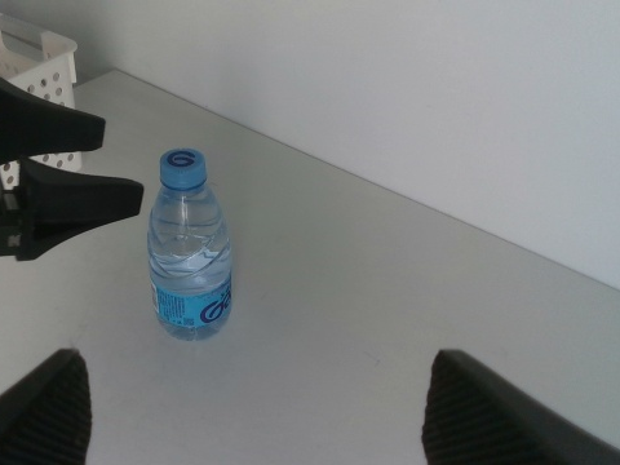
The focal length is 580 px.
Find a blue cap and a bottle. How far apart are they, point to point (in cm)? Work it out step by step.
Blue cap: at (182, 160), depth ≈ 40.7 cm
Bottle: at (187, 238), depth ≈ 42.2 cm
Offset across the image ≈ 5.4 cm
Depth offset = 42.2 − 40.7 = 1.5 cm
Straight-line distance = √(offset across the image² + depth offset²) = √(5.4² + 1.5²) = 5.6 cm
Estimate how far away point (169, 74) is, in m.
0.80
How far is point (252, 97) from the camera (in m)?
0.72
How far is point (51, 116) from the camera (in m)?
0.37
